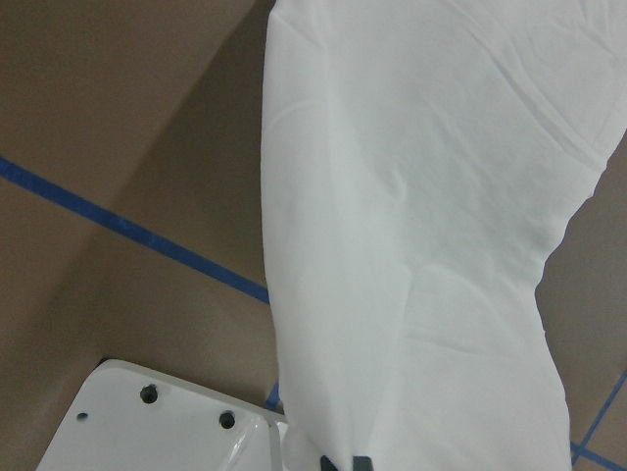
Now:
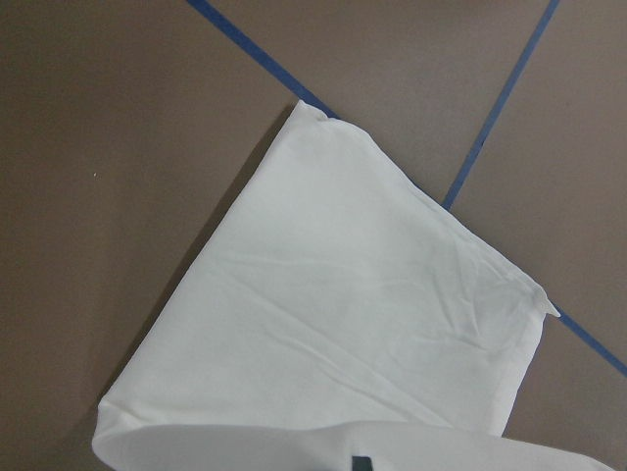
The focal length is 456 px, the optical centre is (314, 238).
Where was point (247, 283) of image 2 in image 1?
out of view
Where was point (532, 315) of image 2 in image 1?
out of view
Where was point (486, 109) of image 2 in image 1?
out of view
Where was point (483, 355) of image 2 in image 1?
[610, 59]
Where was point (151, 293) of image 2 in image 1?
out of view
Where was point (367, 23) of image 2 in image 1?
out of view
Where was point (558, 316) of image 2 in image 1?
out of view
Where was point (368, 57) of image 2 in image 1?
out of view
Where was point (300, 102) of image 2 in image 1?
out of view
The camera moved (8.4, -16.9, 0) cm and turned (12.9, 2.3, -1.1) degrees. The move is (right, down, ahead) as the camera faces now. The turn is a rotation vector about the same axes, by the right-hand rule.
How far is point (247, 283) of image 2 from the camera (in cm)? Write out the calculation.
Match in image 1: out of view, so can't triangulate
Depth: about 34.0 cm
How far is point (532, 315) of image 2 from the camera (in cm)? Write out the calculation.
Match in image 1: out of view, so can't triangulate
Depth: about 45.5 cm
